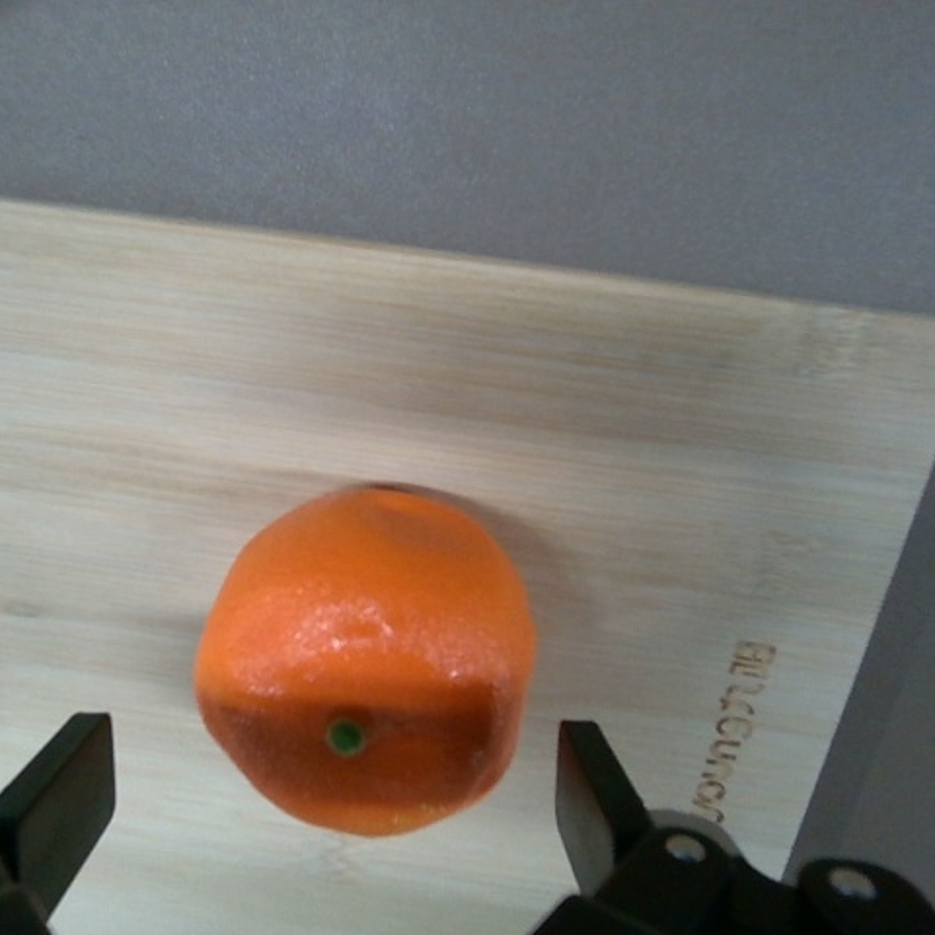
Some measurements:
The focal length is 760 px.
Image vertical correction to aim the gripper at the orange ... up
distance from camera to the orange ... 6 in
